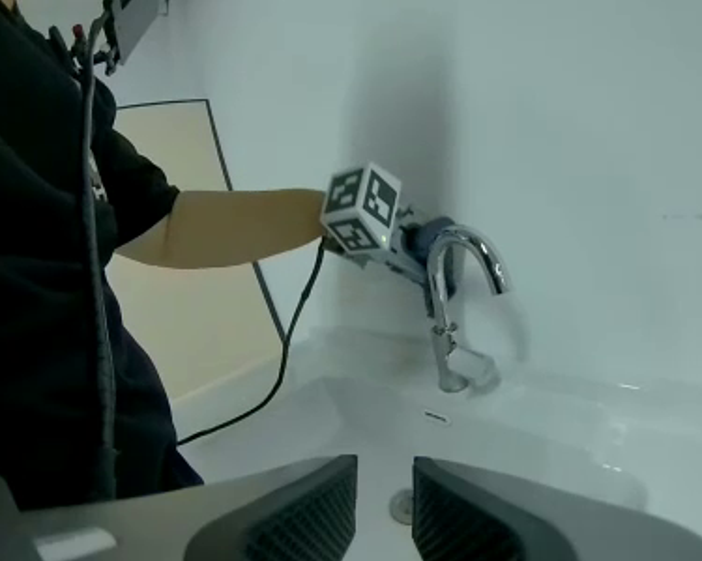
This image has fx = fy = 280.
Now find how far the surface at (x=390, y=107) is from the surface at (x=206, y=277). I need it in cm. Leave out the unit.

83

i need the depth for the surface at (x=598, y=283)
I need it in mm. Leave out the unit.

270

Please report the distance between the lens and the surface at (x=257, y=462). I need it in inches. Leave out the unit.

19

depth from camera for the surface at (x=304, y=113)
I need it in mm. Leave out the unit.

639

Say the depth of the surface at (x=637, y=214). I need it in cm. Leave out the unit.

22

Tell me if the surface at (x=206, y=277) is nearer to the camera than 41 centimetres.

No

